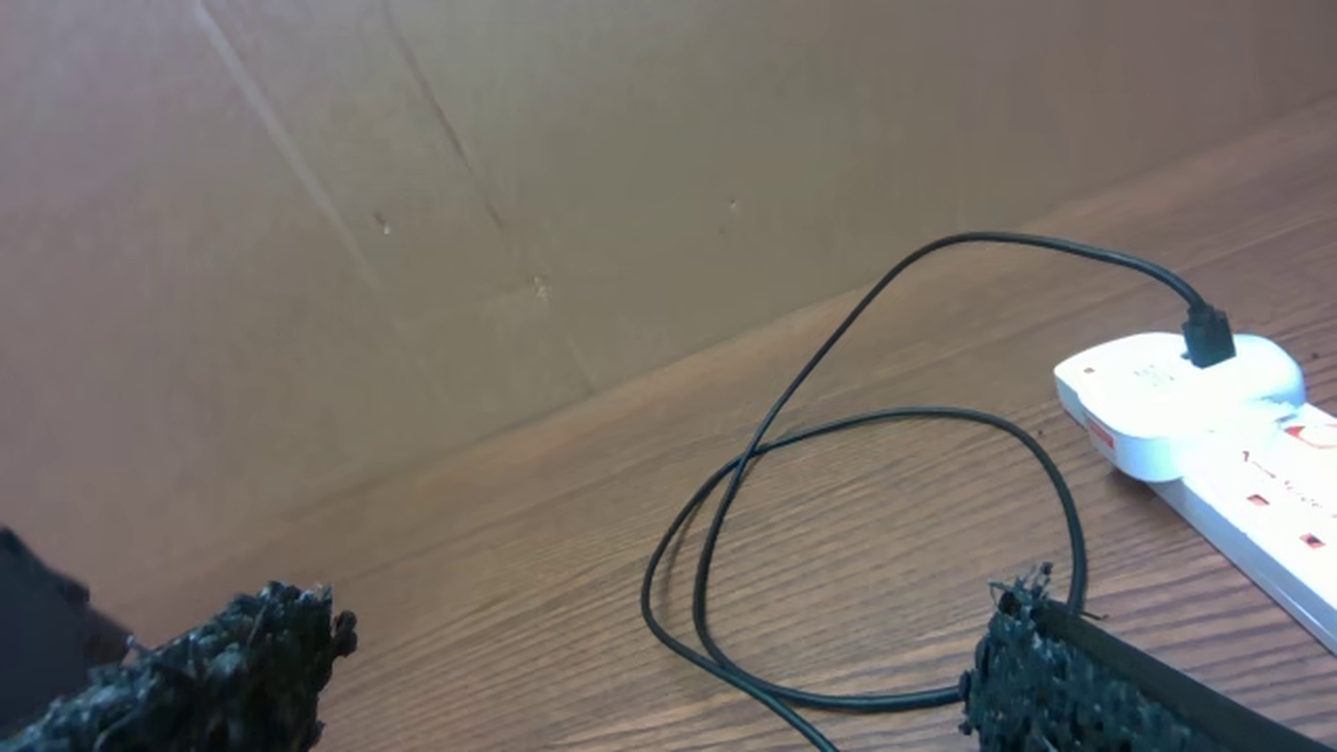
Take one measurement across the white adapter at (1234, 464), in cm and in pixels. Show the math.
True span ≈ 6.6 cm
Edge pixels: (1186, 521), (1303, 384)
Apparent span = √((1303 − 1186)² + (521 − 384)²) = 180 px
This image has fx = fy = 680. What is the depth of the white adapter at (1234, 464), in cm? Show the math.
Distance from the camera = focal length × true span ÷ apparent span = 680 × 6.6 ÷ 180 = 24.9 cm
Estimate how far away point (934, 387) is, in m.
0.44
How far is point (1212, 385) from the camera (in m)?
0.26
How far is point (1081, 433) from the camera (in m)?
0.35
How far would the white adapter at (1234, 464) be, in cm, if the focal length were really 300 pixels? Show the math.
Distance from the camera = focal length × true span ÷ apparent span = 300 × 6.6 ÷ 180 = 11.0 cm
